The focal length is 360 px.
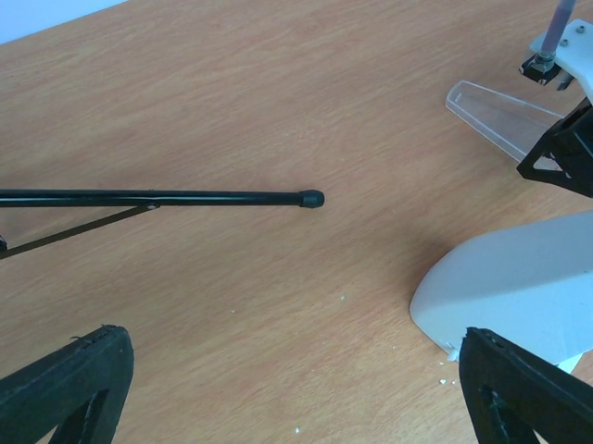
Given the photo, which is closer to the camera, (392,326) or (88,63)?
(392,326)

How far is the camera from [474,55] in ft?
1.456

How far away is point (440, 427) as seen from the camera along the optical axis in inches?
11.31

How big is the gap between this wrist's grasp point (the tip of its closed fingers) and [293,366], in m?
0.232

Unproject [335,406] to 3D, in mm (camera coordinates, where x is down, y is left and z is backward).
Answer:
(154, -35, -295)

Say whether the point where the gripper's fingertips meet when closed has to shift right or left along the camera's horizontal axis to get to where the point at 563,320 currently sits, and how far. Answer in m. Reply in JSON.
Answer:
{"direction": "right", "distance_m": 0.144}

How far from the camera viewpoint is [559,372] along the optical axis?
69mm

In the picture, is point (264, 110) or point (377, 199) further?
point (264, 110)

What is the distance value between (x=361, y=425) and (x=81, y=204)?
27.8 cm

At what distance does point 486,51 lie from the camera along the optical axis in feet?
1.463

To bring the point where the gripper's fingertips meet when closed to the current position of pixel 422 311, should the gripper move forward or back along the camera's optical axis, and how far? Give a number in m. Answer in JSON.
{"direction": "forward", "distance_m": 0.202}

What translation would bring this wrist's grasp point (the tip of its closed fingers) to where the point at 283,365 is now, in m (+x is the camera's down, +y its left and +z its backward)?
(0.092, 0.010, -0.213)

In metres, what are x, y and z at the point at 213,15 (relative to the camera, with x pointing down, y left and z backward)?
(-0.275, 0.108, -0.485)

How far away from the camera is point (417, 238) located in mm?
352

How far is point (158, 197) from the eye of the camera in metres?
0.290

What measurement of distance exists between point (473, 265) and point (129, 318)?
0.292 metres

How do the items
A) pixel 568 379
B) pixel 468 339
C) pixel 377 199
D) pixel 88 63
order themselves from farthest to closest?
pixel 88 63, pixel 377 199, pixel 468 339, pixel 568 379

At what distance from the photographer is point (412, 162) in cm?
38.6

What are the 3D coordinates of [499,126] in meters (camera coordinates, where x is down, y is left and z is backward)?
(-0.104, -0.230, -0.401)

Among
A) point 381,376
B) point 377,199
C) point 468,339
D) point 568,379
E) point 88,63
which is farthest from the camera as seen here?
point 88,63

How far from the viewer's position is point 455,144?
1.289 ft

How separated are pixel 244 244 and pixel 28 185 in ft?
0.812

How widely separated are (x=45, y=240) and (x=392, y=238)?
34.4 cm

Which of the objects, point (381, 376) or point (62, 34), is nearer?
point (381, 376)

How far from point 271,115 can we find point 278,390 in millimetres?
287

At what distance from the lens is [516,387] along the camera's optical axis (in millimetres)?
70

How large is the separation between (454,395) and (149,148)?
0.384m
